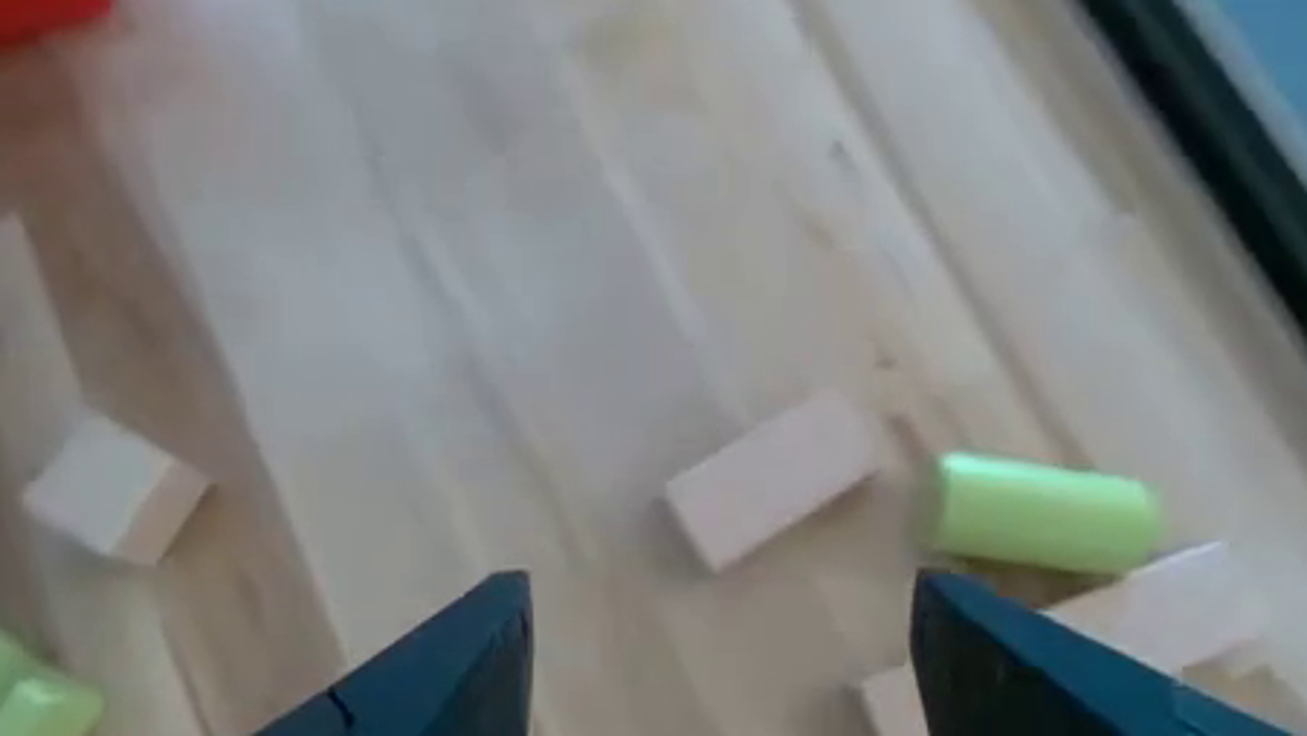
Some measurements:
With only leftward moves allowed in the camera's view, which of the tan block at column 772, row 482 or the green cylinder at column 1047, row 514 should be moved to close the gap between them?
the green cylinder
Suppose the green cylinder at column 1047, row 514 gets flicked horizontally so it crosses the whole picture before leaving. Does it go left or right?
left
